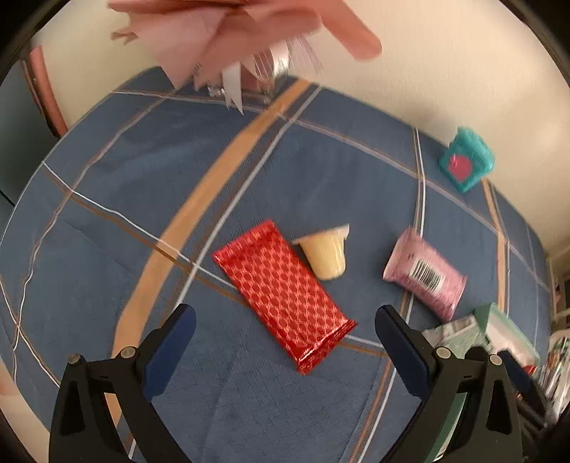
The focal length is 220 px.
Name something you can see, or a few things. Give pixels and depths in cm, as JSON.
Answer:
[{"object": "red foil packet", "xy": [281, 292], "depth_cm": 16.8}, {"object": "pink packet", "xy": [426, 276], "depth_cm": 16.5}, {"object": "yellow jelly cup", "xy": [324, 255], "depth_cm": 16.5}]

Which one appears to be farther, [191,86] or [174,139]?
[191,86]

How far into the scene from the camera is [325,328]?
159 mm

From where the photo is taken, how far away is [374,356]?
0.16m

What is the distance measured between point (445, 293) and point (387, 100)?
0.35 metres

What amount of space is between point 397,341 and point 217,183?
0.20 m

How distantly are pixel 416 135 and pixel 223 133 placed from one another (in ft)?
1.10

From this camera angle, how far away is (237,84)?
197 mm

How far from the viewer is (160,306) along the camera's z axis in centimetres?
15.6

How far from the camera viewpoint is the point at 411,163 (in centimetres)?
26.7

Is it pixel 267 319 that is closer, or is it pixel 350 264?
pixel 267 319

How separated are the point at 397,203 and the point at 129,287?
0.29 metres

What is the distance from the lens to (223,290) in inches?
6.68

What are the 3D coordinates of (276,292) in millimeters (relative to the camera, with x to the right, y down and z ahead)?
(-6, 37, 168)

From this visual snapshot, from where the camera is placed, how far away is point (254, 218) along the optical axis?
199 mm

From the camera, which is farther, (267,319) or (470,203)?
(470,203)

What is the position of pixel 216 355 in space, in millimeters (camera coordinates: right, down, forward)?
(-52, 86, 149)

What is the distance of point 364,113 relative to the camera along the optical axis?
1.004ft
